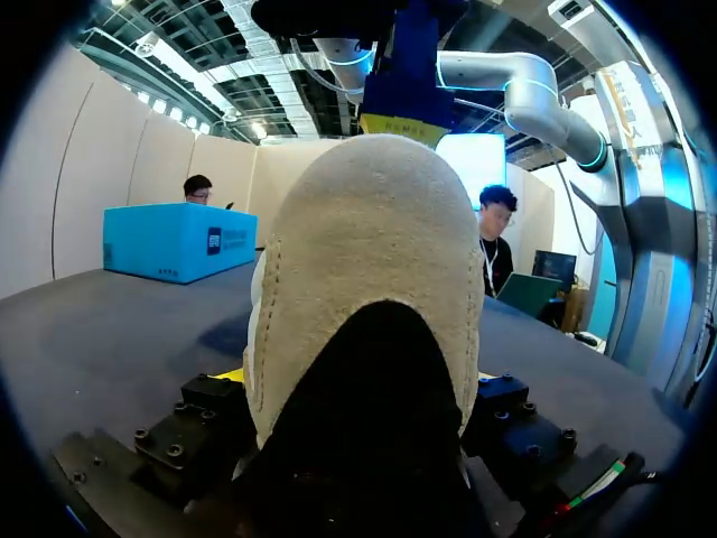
Query: I want to know how far the surface at (194, 137) is from the camera.
Result: It's 5.6 feet away.
Query: I want to know how far the surface at (267, 158) is from the camera.
Result: It's 7.7 feet away.
Query: I want to know how far the surface at (176, 193) is from the camera.
Result: It's 5.7 feet away.
Query: I want to know how far the surface at (197, 113) is from the camera.
Result: It's 11.3 feet away.
Query: I want to know how far the surface at (541, 266) is from the camera.
Result: It's 6.5 feet away.
Query: Less than 0.11 feet from the camera: is that where the surface at (427, 262) is? True or false?
Result: False
